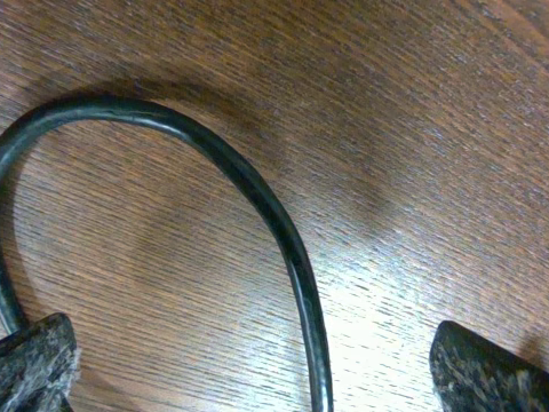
By my estimate, the spot at (142, 387) is 5.1 in from the camera.
The depth of the spot at (480, 356) is 3.1 in.
The spot at (237, 346) appears at a camera distance of 4.9 in.
Looking through the camera, the spot at (543, 272) is about 4.9 in away.
